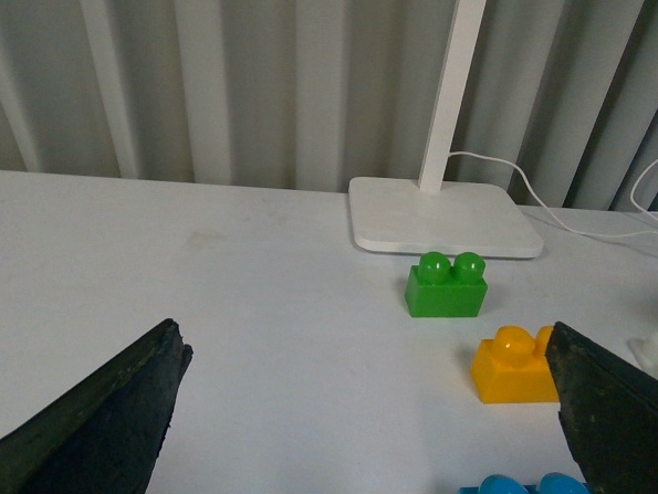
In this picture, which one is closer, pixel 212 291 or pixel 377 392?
pixel 377 392

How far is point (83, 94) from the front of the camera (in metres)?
0.620

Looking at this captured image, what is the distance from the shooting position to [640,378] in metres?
0.081

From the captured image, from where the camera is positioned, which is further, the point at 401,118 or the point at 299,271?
the point at 401,118

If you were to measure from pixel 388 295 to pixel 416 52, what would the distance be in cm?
34.3

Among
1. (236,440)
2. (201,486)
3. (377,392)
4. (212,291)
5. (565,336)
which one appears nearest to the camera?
(565,336)

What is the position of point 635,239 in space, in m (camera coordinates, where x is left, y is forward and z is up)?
(-0.387, 0.562, 0.010)

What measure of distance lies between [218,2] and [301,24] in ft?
0.335

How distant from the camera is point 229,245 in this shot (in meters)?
0.491

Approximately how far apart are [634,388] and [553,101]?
62.6 centimetres

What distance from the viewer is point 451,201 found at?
22.71 inches

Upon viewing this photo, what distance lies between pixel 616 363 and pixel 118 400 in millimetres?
91

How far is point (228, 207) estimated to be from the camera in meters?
0.563

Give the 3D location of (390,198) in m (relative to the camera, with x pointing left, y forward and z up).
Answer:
(-0.079, 0.572, 0.062)

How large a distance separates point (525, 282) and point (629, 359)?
4.59 inches

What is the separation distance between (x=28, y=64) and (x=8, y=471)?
0.690 meters

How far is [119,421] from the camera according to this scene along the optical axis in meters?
0.072

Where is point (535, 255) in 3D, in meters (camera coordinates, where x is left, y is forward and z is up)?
(-0.232, 0.498, -0.010)

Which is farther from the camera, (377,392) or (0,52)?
(0,52)

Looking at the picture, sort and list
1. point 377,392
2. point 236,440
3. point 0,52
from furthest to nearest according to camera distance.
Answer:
point 0,52, point 377,392, point 236,440

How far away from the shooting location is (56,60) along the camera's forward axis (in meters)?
0.594

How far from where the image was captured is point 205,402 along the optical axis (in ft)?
1.037

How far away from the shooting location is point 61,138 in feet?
2.125
